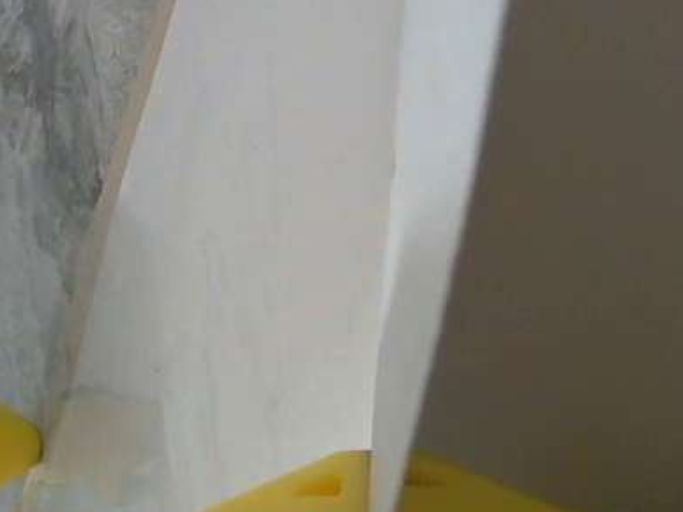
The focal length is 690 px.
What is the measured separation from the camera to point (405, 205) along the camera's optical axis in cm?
11.3

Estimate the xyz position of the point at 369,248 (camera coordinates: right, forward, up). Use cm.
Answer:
(0.5, 12.0, 0.1)

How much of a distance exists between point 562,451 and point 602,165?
3.6 centimetres

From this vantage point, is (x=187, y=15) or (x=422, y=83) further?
(x=187, y=15)

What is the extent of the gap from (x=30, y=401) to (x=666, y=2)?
280 mm

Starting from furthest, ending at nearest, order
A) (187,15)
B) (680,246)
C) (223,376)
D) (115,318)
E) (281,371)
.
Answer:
(115,318) > (187,15) > (223,376) > (281,371) > (680,246)

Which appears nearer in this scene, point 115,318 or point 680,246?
point 680,246

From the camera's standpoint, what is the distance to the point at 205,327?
17.6cm

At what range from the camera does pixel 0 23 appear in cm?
39.8

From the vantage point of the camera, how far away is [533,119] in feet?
0.305

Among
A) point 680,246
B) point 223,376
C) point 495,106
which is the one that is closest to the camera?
point 680,246

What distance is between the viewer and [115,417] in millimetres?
216

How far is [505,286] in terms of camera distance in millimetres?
94

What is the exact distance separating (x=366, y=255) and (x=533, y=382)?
4.1cm

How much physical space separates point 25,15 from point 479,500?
0.363m

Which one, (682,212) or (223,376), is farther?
(223,376)

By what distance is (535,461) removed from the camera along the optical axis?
8.8 centimetres

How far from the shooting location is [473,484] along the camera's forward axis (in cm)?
7.9

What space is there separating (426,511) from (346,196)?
6.5 centimetres

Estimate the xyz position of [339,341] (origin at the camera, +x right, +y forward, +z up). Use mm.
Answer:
(0, 126, -15)

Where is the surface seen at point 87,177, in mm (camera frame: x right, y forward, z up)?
(-95, 259, 29)

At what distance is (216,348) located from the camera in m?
0.171
